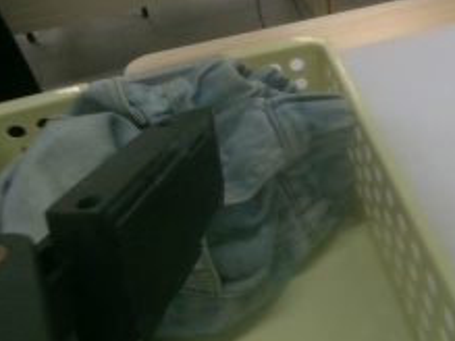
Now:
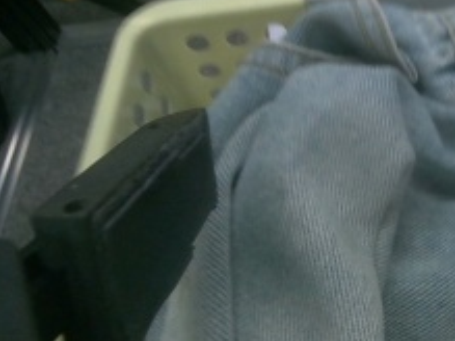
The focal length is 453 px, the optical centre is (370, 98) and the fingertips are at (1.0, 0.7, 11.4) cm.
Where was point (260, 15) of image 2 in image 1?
[59, 106]
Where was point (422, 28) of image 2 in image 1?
[153, 93]
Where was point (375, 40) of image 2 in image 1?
[116, 103]
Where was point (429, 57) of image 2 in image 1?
[152, 107]
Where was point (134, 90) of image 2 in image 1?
out of view
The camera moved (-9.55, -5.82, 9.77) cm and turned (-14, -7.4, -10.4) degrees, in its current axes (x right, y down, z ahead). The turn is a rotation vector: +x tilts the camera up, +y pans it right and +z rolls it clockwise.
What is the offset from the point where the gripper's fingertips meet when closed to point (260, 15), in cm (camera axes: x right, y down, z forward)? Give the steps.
Match in image 1: (59, 106)
Lens distortion: small
With the camera's turn undone = (59, 106) rotated by (14, 7.4, 10.4) degrees = (142, -52)
Shift in x = 142 - 260 = -118 px
Pixels from centre = 142 - 370 = -228 px
Depth = (focal length * move right - pixels from centre * move ahead) / shift = (453 * (-9.55) - (-228) * 9.77) / (-118) = (-4326.15 - (-2227.56)) / (-118) = -2098.59 / (-118) = 17.8 cm
Right of the camera = (x - centre x) * depth / focal length = (260 - 370) * 17.8 / 453 = -4.3 cm
Down from the camera = (y - centre y) * depth / focal length = (15 - 98) * 17.8 / 453 = -3.3 cm
From the fingertips = (right, down, depth) - fingertips = (-4.3, -3.3, 17.8) - (1.0, 0.7, 11.4) = (-5.3, -4.0, 6.4) cm
Between the fingers? no
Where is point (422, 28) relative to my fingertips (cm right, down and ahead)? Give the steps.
Match in image 1: (153, 93)
Lens distortion: small
With the camera's turn undone = (153, 93) rotated by (14, 7.4, 10.4) degrees = (228, -51)
Shift in x = 228 - 422 = -194 px
Pixels from centre = 228 - 370 = -142 px
Depth = (focal length * move right - pixels from centre * move ahead) / shift = (453 * (-9.55) - (-142) * 9.77) / (-194) = (-4326.15 - (-1387.34)) / (-194) = -2938.81 / (-194) = 15.1 cm
Right of the camera = (x - centre x) * depth / focal length = (422 - 370) * 15.1 / 453 = 1.7 cm
Down from the camera = (y - centre y) * depth / focal length = (28 - 98) * 15.1 / 453 = -2.3 cm
From the fingertips = (right, down, depth) - fingertips = (1.7, -2.3, 15.1) - (1.0, 0.7, 11.4) = (0.7, -3.0, 3.7) cm
Between the fingers? no
